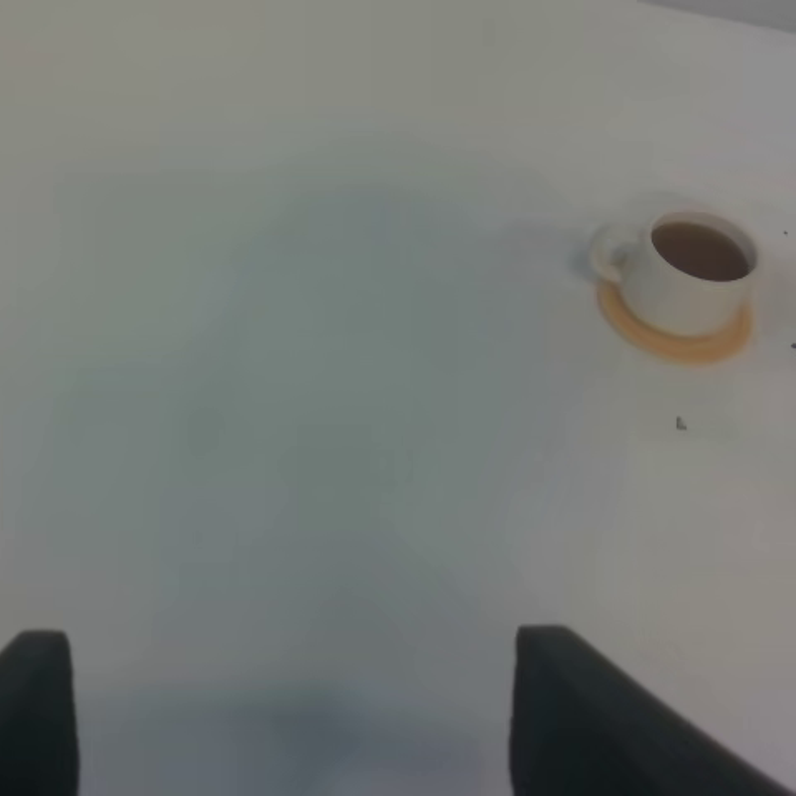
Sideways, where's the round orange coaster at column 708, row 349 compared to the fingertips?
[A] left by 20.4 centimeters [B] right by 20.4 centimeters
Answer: [B]
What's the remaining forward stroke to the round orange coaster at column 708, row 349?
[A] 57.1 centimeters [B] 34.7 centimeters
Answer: [B]
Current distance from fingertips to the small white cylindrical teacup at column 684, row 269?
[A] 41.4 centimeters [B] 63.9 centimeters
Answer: [A]
